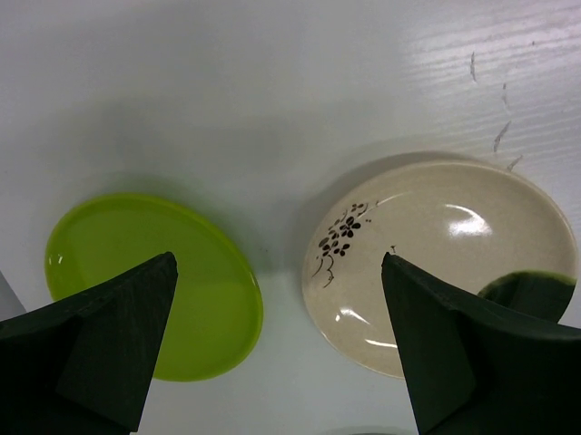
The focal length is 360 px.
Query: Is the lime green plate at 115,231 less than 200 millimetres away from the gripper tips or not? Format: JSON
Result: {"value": true}
